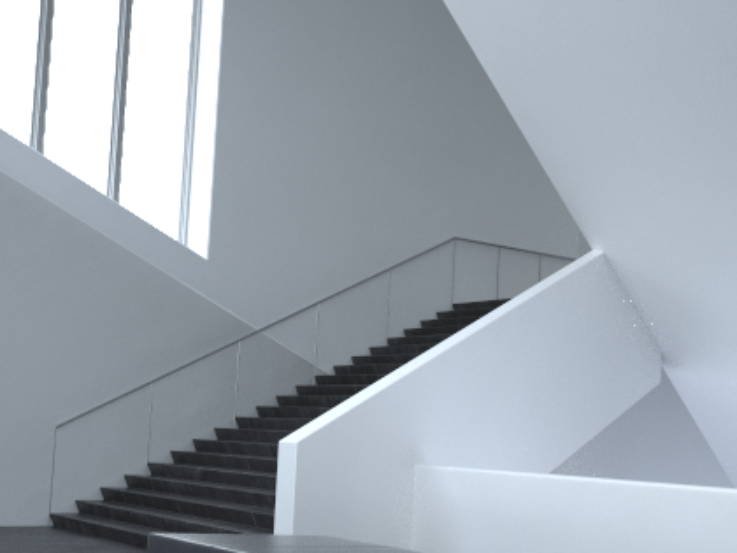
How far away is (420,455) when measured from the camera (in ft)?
51.7

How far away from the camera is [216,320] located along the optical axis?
22136mm

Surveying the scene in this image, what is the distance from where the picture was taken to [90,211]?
20.7 metres

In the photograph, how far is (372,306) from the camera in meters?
24.4

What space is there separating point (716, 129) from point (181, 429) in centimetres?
996

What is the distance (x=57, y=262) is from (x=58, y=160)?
1603 millimetres

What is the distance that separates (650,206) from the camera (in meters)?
16.8

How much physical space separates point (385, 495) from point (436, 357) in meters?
1.61

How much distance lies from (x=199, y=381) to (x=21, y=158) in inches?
162

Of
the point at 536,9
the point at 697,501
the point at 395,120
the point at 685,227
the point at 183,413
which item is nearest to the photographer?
the point at 697,501

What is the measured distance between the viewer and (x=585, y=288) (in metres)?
18.6

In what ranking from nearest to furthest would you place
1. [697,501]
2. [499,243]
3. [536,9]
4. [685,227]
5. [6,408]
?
[697,501] → [536,9] → [685,227] → [6,408] → [499,243]

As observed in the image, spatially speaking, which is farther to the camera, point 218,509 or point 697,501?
point 218,509

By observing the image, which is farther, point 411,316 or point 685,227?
point 411,316

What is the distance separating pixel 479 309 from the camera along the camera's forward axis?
79.6 feet

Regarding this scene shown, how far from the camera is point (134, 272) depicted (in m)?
21.2

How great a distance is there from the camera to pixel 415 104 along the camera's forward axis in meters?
25.2

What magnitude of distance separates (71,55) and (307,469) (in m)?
9.16

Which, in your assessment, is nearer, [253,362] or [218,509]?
[218,509]

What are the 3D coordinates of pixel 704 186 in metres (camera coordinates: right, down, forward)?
(3.34, -0.89, 15.45)

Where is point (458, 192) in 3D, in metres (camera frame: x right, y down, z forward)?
(1.51, -1.41, 25.90)

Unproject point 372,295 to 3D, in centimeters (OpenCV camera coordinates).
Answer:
(7, 30, 2437)

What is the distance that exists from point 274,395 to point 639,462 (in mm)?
6914
